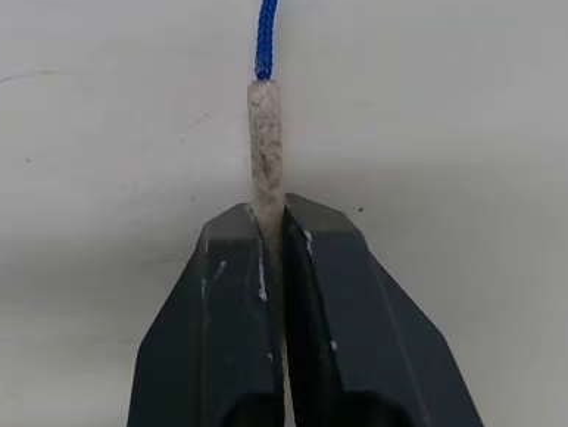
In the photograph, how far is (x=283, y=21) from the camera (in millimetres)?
99

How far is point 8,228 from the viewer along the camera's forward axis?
0.10m

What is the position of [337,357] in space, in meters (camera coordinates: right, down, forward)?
(0.006, 0.015, 0.064)

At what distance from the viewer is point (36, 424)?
0.11 meters

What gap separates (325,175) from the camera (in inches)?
4.04

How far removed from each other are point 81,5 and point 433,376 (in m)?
0.08

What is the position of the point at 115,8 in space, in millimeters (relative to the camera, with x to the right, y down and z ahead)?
(-30, -36, 97)

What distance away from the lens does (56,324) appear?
104mm

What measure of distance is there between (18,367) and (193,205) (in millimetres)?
46

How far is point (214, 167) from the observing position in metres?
0.10

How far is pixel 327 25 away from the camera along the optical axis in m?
0.10

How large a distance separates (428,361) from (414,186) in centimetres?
4.3

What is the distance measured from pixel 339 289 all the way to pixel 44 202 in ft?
0.19

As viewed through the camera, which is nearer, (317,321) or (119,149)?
(317,321)

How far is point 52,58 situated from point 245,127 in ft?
0.12

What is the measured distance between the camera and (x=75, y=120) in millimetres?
99

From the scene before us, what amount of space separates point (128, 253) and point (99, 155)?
19 millimetres

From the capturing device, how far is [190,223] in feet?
0.34

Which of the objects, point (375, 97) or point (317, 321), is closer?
point (317, 321)

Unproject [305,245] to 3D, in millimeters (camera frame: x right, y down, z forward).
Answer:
(3, 4, 79)
